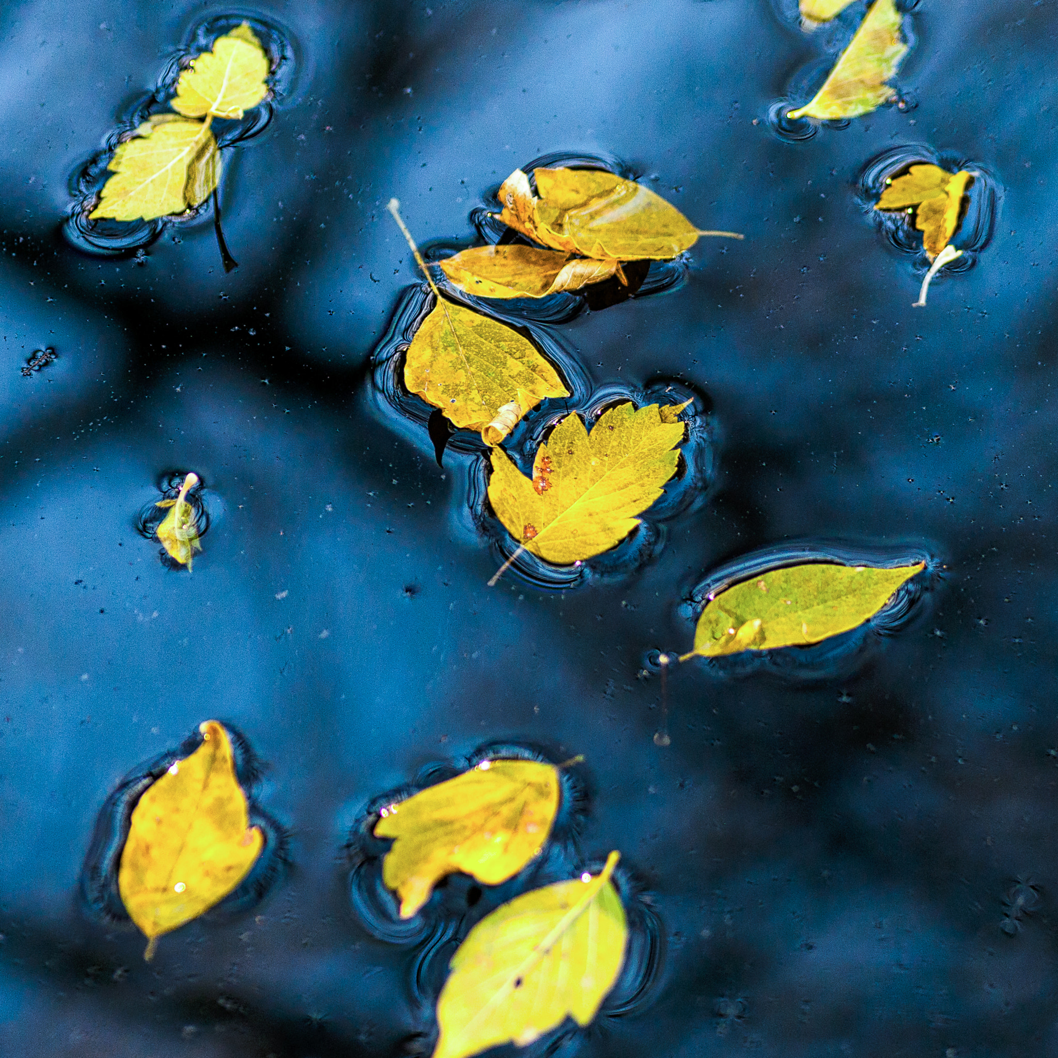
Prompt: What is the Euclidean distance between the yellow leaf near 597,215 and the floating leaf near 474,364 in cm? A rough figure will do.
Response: Approximately 5 centimetres.

